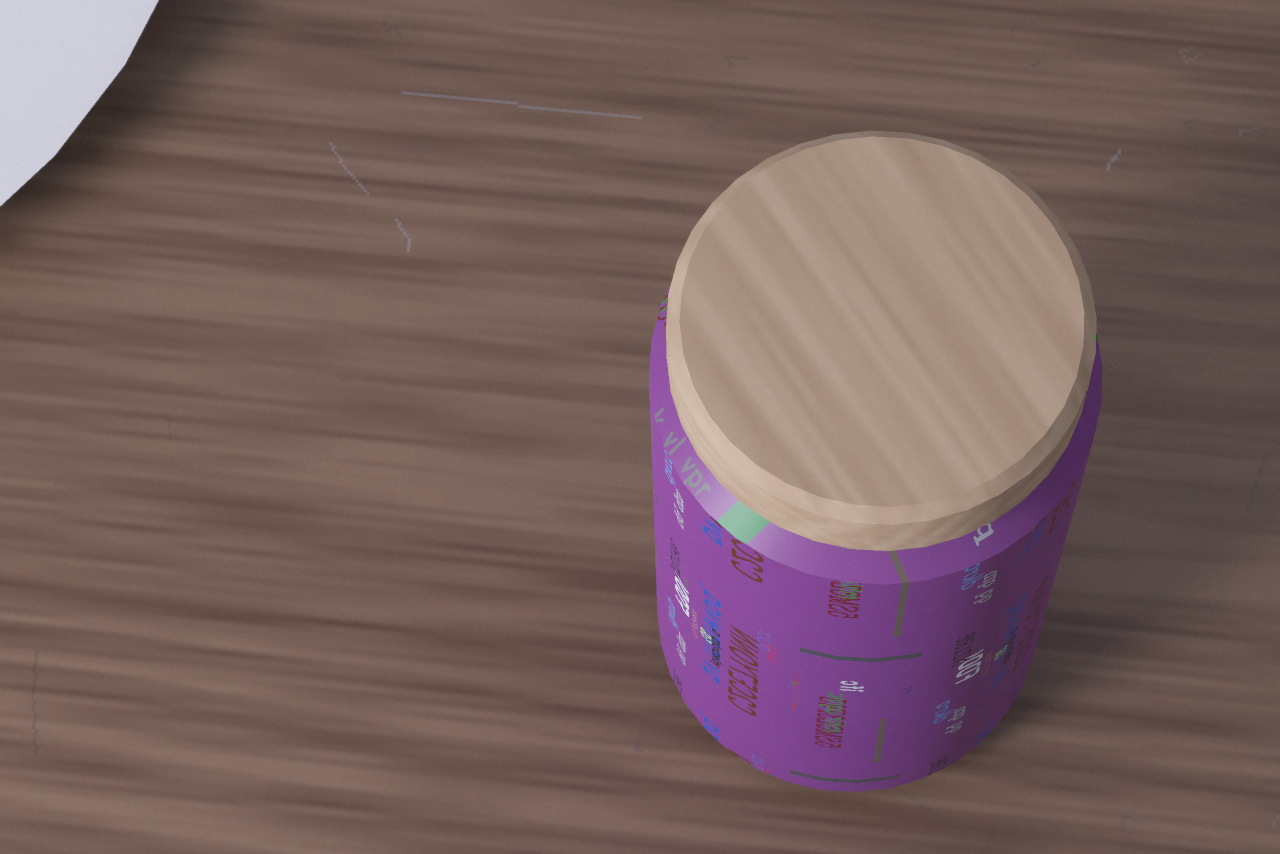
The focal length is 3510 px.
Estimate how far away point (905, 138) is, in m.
0.53
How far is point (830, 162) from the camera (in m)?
0.53
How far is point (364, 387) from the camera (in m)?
0.66
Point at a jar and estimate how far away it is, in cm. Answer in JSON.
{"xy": [866, 454], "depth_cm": 50.7}
